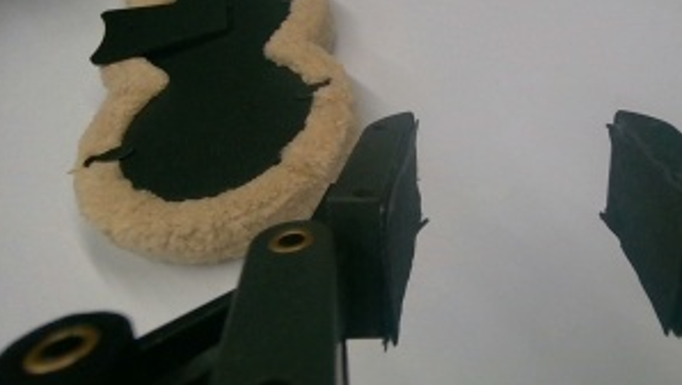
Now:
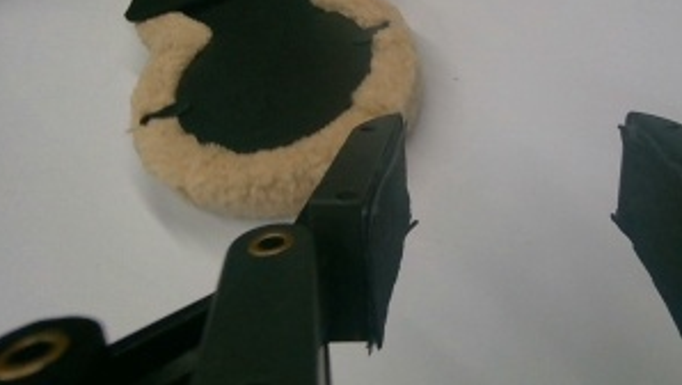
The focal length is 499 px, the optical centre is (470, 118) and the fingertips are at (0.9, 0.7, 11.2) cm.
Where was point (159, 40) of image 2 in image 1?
[117, 84]
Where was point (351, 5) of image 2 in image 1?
[299, 61]
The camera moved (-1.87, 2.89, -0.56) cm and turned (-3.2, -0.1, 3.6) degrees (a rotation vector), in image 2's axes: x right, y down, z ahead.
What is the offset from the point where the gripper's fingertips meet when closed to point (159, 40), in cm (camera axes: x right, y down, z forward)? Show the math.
Same point in image 1: (117, 84)
Lens distortion: small
With the camera's turn undone = (117, 84) rotated by (3.2, 0.1, -3.6) degrees = (115, 78)
Shift in x = 115 - 159 = -44 px
Pixels from centre = 115 - 470 = -355 px
Depth = (focal length * move right - pixels from centre * move ahead) / shift = (499 * (-1.87) - (-355) * (-0.56)) / (-44) = (-933.13 - 198.8) / (-44) = -1131.93 / (-44) = 25.7 cm
Right of the camera ≈ -16.2 cm
Down from the camera ≈ -4.1 cm
From the fingertips = (right, down, depth) - fingertips = (-16.2, -4.1, 25.7) - (0.9, 0.7, 11.2) = (-17.1, -4.8, 14.5) cm
Is that point where the fingertips would close? no
